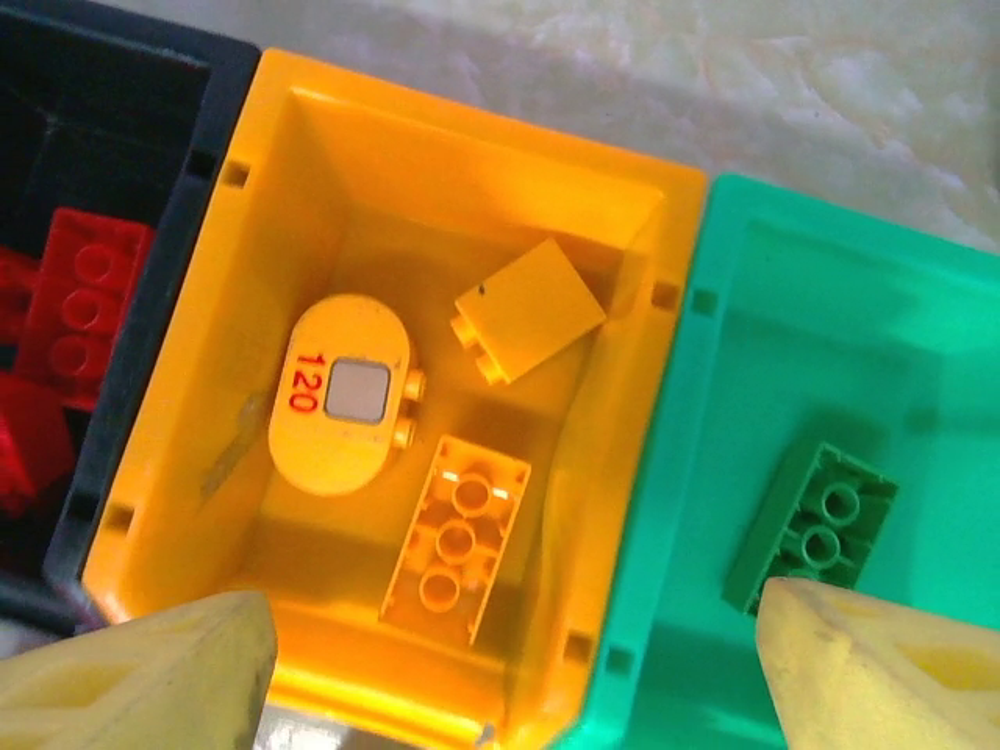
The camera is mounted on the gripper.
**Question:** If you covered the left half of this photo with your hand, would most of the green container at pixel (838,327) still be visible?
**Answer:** yes

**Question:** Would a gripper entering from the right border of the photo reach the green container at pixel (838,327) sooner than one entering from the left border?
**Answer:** yes

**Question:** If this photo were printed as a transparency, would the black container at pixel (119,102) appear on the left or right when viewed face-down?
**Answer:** right

